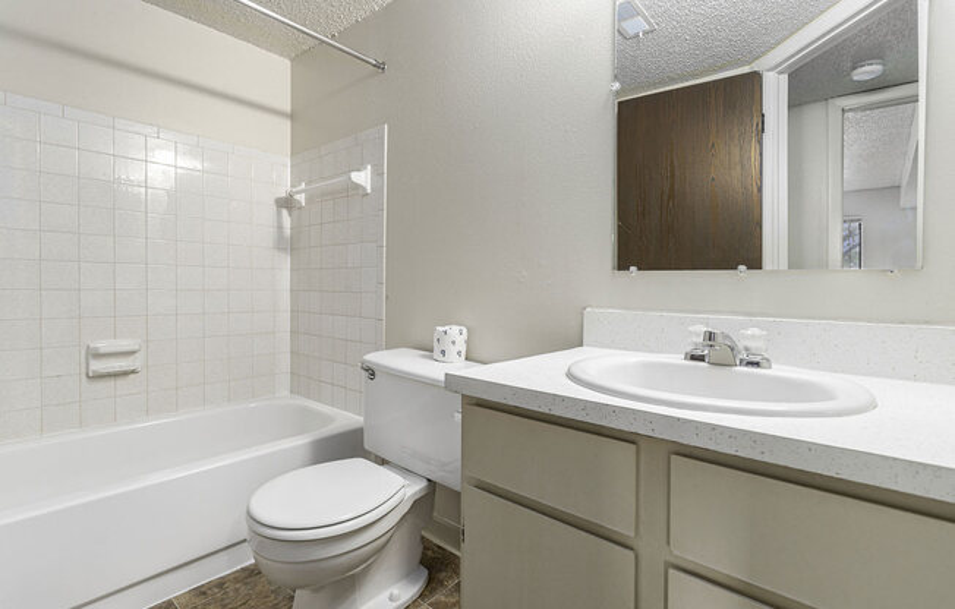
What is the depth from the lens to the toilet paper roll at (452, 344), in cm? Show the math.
Opposite edges: (450, 324), (450, 363)
True size across the line of sight ≈ 13.4 cm
Size in the image = 363 − 324 = 39 px
Focal length ≈ 450 px
Depth = focal length × true size ÷ size in the image = 450 × 13.4 ÷ 39 = 154.6 cm
